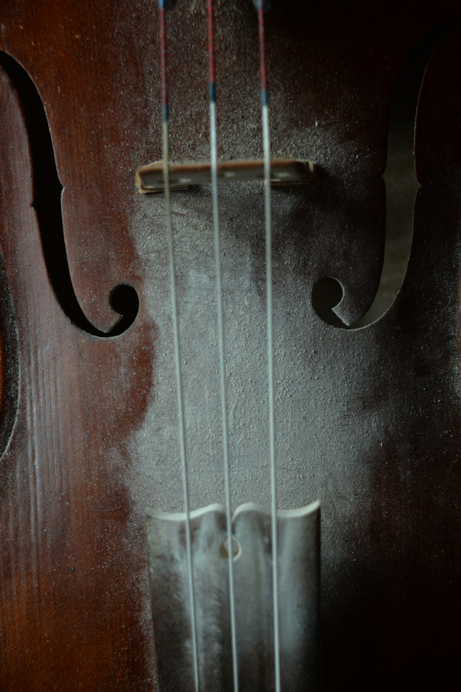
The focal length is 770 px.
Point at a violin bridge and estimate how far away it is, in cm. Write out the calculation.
Location: (223, 173)
Edge pixels: (135, 178), (313, 170)
Apparent size = sqrt((313 - 135)^2 + (178 - 170)^2) = 178 px
Actual size: about 4.0 cm
Distance from the camera = focal length * actual size / apparent size = 770 * 4.0 / 178 = 17.3 cm
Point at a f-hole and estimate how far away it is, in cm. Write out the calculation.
Location: (393, 188)
Edge pixels: (356, 327), (437, 26)
Apparent size = sqrt((437 - 356)^2 + (327 - 26)^2) = 312 px
Actual size: about 7.5 cm
Distance from the camera = focal length * actual size / apparent size = 770 * 7.5 / 312 = 18.5 cm
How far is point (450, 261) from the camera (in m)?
0.179
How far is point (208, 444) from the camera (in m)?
0.186
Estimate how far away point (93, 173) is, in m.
0.188
